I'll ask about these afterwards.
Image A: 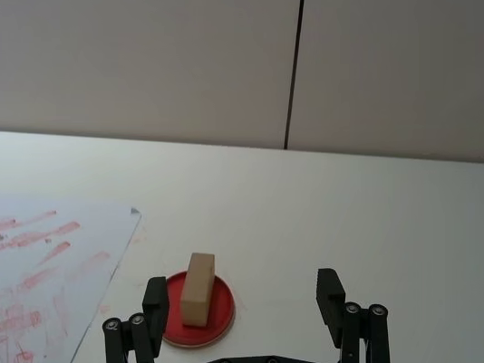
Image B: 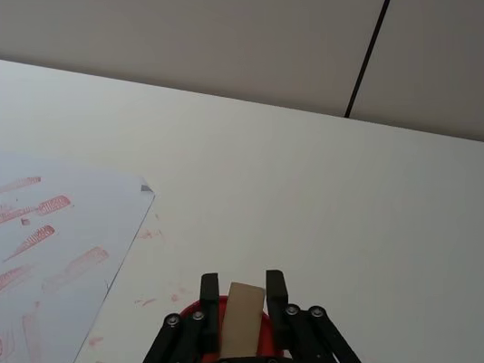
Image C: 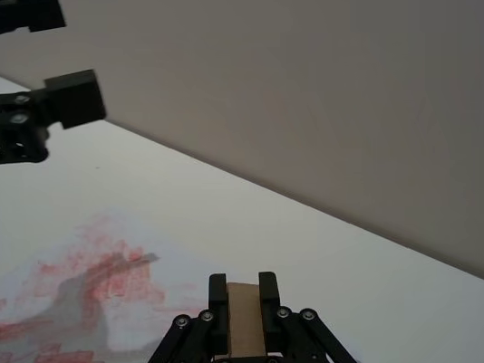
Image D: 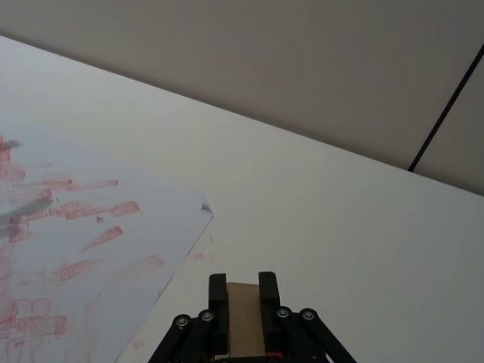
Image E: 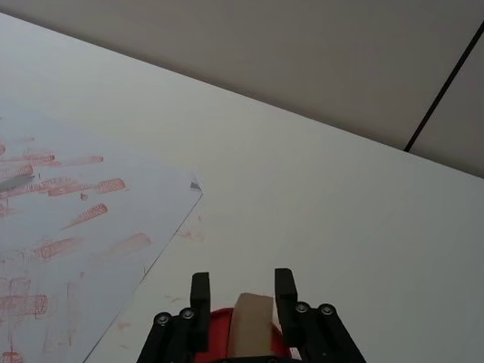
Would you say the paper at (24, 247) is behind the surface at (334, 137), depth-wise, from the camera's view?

nope

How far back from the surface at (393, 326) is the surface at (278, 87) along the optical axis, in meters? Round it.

0.14

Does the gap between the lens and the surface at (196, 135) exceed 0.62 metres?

nope

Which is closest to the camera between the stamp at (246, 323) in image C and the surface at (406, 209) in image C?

stamp at (246, 323) in image C

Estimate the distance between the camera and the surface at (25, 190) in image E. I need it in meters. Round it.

0.27

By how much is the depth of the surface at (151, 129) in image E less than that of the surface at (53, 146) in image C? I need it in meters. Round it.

0.14

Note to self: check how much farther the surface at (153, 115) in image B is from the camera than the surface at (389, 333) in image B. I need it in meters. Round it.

0.13

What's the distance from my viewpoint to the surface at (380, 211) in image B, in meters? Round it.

0.28

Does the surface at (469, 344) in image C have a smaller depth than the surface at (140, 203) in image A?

yep

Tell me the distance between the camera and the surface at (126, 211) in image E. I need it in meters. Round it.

0.27

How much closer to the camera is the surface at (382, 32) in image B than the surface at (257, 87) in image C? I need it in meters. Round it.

0.07

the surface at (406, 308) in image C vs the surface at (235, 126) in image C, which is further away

surface at (235, 126) in image C

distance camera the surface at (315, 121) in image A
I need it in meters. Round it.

0.45

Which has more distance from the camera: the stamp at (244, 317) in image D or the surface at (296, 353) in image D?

stamp at (244, 317) in image D

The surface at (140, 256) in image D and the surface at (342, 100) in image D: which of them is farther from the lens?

surface at (342, 100) in image D

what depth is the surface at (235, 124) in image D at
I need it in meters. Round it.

0.38

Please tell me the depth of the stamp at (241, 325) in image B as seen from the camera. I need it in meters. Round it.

0.15

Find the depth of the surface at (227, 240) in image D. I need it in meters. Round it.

0.28

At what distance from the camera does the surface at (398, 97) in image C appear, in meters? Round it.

0.29

